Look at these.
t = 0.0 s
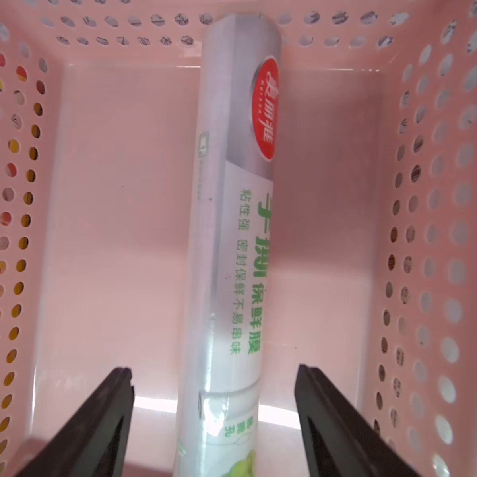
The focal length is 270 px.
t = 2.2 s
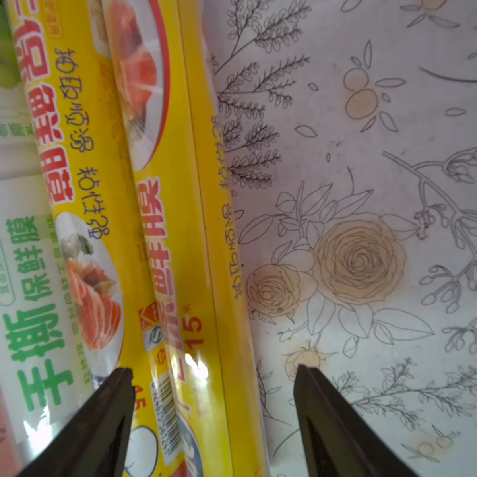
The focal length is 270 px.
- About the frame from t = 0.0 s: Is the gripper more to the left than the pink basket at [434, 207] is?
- Yes.
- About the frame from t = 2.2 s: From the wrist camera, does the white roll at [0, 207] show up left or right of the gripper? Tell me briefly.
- Left, no doubt.
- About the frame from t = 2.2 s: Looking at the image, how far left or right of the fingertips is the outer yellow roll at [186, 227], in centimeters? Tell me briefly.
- Just about 1.0 cm left.
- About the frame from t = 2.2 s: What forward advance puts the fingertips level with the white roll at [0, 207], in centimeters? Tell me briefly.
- 4.4 cm more.
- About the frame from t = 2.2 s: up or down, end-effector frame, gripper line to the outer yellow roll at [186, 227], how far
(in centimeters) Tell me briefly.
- That's 4.5 cm up, gripper frame.
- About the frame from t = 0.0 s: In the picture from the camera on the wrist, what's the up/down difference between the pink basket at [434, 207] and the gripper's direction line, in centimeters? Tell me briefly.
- Approximately 4.1 cm up.
